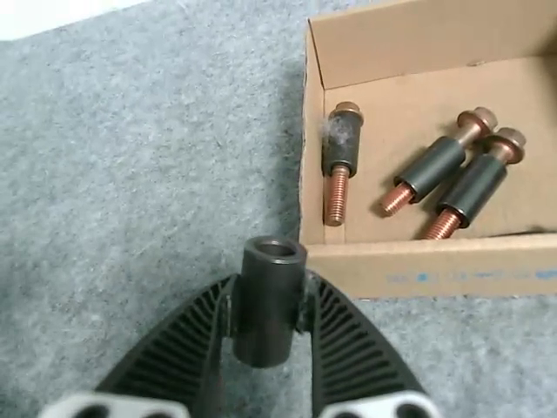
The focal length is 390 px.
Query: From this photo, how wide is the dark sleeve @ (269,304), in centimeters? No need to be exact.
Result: 2
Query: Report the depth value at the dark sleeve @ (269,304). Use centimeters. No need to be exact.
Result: 11
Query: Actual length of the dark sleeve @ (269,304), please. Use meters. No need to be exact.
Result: 0.04
